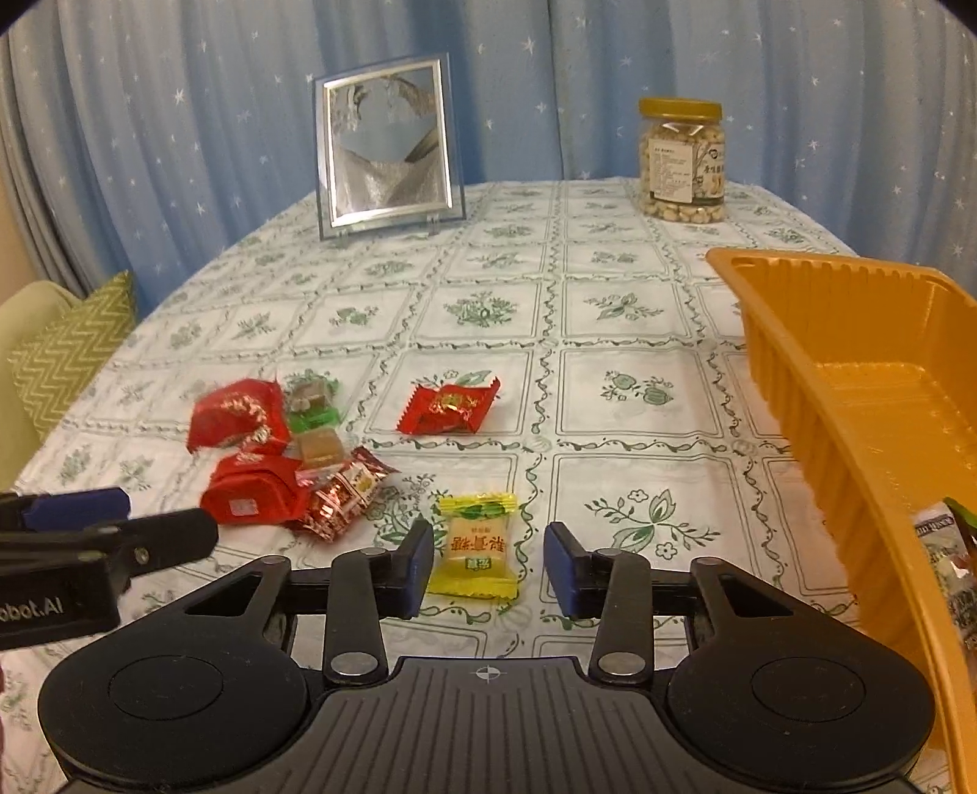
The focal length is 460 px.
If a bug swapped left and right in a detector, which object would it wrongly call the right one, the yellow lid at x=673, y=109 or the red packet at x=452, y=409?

The red packet.

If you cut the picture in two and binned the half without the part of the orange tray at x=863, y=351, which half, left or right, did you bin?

Left.

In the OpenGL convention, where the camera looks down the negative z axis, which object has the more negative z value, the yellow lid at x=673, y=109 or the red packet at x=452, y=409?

The yellow lid.

